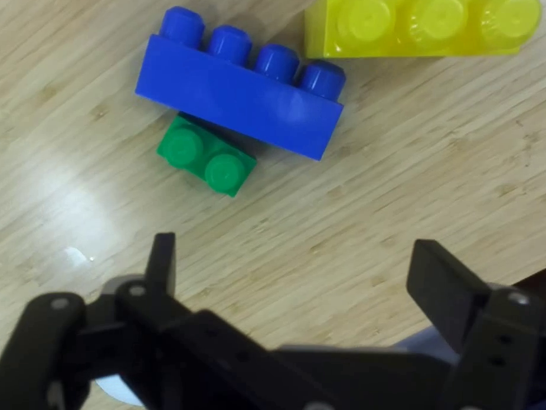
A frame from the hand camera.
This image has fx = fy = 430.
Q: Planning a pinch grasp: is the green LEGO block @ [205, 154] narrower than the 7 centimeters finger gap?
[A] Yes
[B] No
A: [A]
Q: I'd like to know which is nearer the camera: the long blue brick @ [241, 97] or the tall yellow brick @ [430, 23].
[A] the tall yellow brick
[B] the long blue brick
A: [A]
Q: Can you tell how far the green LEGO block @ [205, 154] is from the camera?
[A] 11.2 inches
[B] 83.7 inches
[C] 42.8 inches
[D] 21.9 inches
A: [A]
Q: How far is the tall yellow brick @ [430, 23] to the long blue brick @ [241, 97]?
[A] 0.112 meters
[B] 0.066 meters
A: [A]
